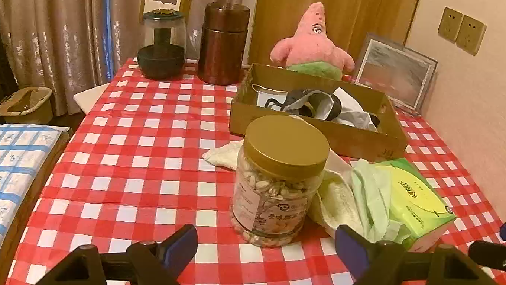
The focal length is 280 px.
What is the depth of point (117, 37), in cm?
137.7
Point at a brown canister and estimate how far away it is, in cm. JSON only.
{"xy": [224, 43], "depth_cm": 59.6}
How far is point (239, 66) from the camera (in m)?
0.661
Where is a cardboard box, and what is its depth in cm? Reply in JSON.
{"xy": [356, 142], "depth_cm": 48.4}
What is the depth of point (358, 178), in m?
0.368
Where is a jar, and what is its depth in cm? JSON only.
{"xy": [280, 183], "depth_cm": 28.0}
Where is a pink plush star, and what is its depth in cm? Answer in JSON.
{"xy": [313, 45], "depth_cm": 63.6}
